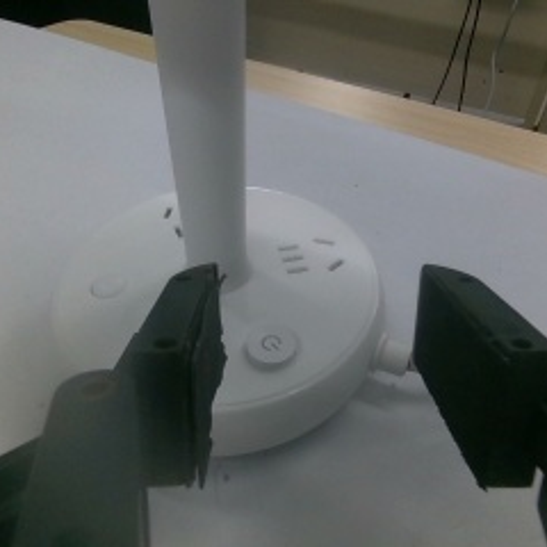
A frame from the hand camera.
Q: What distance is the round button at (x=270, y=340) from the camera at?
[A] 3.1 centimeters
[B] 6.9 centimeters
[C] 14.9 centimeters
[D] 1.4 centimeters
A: C
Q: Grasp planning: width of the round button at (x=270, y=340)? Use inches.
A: 0.6 inches
